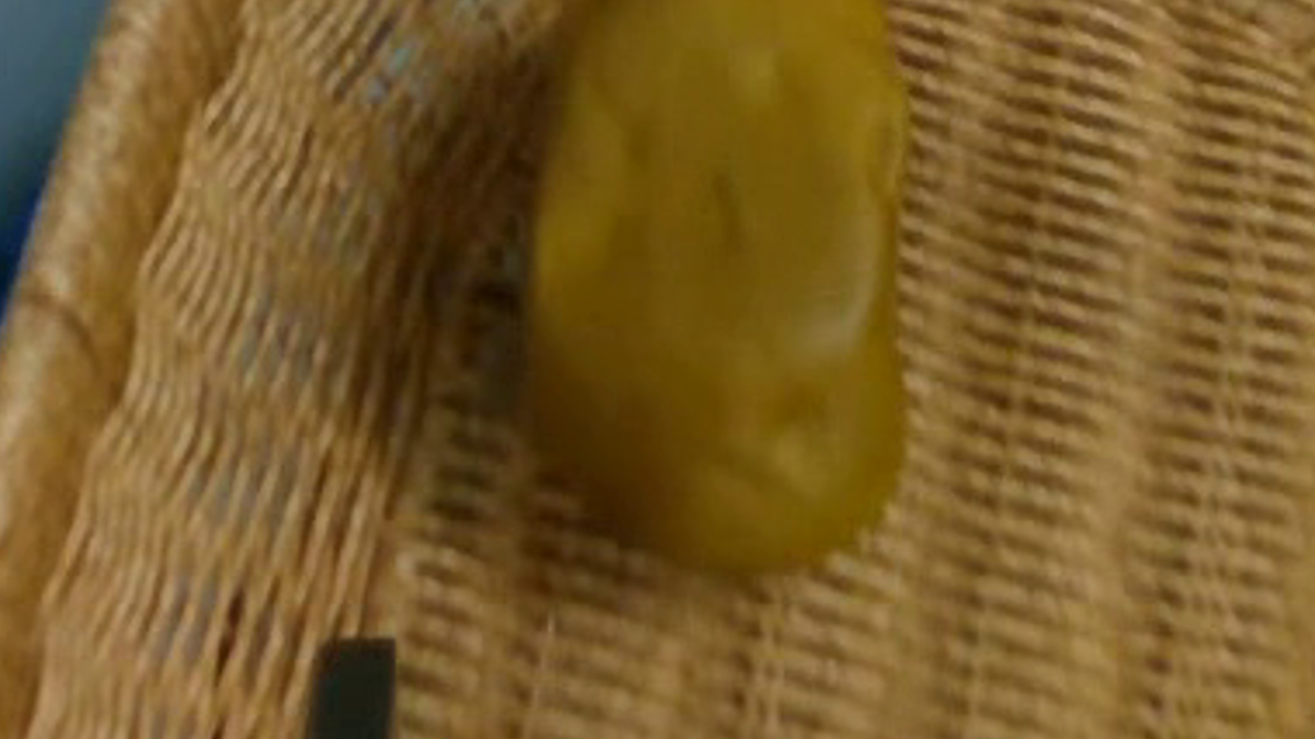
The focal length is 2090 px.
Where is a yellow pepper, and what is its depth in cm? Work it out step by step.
Pixel: (723, 293)
Opposite edges: (529, 252), (897, 256)
Span in pixels = √((897 − 529)² + (256 − 252)²) = 368 px
Real span ≈ 4.9 cm
Distance = focal length × real span ÷ span in pixels = 2090 × 4.9 ÷ 368 = 27.8 cm
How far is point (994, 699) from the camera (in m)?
0.31
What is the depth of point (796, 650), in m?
0.31
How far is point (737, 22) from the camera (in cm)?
28.7
